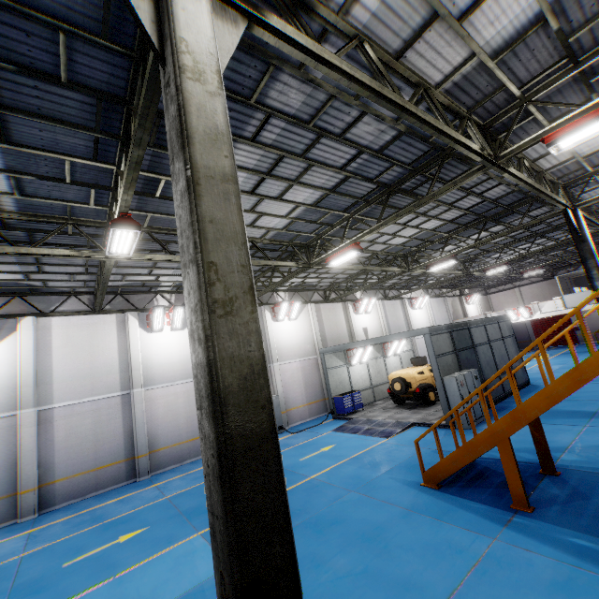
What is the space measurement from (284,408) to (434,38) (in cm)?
1828

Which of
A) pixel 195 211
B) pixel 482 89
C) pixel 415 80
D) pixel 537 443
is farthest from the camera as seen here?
pixel 537 443

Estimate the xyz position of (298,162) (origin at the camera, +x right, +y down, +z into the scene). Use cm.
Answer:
(-4, -361, 788)

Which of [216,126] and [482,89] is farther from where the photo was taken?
[482,89]

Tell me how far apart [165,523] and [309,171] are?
37.4 ft

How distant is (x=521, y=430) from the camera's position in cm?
1145

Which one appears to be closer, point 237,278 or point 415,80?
point 237,278

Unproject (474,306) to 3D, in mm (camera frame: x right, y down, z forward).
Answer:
(22833, 913, 38969)

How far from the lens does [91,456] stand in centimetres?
1323

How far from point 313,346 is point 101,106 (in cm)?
1855

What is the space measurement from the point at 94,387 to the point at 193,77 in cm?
1551

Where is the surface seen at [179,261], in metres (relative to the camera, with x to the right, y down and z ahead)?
(-4.01, -1.26, 9.98)

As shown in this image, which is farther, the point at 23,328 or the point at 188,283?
the point at 23,328

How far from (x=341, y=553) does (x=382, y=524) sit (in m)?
1.33

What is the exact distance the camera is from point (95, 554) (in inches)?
322

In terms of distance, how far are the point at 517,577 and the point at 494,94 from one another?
9.41 metres

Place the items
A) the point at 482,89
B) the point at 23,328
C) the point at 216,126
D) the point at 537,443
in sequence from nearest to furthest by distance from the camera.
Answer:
the point at 216,126 < the point at 482,89 < the point at 537,443 < the point at 23,328

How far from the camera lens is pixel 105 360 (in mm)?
14414

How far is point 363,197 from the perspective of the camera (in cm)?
1026

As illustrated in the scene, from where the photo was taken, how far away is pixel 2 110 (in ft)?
16.5

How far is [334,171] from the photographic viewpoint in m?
8.59

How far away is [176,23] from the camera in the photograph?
253 centimetres

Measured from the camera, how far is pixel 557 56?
19.9 ft
